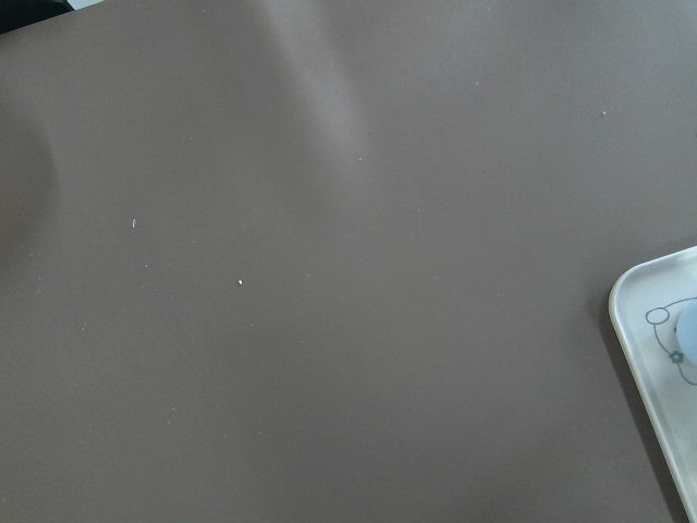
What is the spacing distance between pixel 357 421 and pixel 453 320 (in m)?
0.105

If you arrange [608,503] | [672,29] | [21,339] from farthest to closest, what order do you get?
[672,29]
[21,339]
[608,503]

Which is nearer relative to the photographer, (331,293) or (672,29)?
(331,293)

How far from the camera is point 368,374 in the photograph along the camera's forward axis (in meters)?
0.385

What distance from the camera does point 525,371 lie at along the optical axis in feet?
1.257

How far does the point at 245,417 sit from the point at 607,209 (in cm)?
32.5

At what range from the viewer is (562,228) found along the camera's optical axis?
400 mm

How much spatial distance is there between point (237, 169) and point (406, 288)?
16.7 centimetres

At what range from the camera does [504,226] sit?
0.401 m

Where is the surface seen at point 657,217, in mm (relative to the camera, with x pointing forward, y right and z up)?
(400, 244, 37)

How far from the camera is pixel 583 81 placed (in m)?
0.419

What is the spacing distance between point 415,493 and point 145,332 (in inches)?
9.34

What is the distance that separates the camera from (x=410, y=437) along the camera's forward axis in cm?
37.7

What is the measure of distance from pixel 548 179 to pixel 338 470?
0.279 m

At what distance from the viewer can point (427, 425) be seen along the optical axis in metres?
0.378

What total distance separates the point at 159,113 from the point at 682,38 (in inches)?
17.44

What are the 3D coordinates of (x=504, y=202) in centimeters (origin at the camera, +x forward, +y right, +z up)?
(40.4, 12.4, 5.0)

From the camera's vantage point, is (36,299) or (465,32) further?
(465,32)

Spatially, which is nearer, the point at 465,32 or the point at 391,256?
the point at 391,256

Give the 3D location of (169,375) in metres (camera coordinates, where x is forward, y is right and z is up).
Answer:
(0.388, -0.137, -0.085)

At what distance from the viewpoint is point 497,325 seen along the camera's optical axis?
1.276 feet

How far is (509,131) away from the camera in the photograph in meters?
0.413

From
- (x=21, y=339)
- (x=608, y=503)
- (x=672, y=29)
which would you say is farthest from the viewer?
(x=672, y=29)
